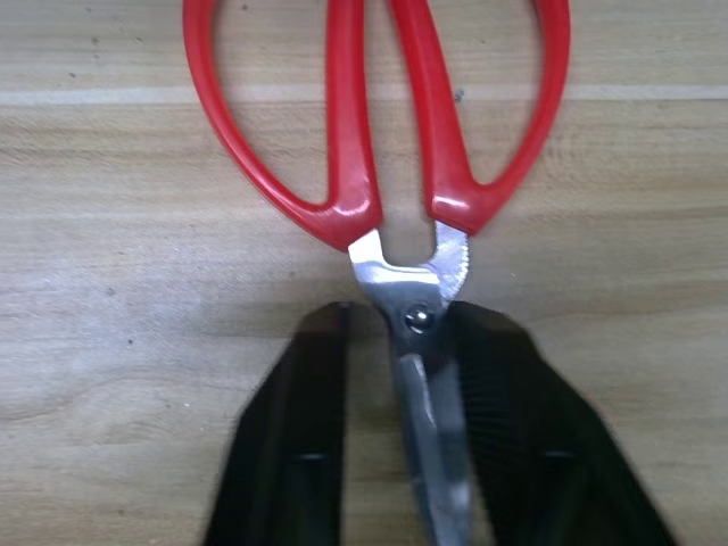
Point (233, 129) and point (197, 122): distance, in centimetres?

1.2 cm

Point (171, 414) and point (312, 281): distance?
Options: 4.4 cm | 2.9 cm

4.4 cm

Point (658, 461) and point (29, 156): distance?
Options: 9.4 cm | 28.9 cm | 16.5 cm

16.5 cm

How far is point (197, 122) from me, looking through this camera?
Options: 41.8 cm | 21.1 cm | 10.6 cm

10.6 cm

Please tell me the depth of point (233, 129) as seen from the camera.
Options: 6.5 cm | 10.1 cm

10.1 cm

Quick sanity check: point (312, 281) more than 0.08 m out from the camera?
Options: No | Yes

Yes

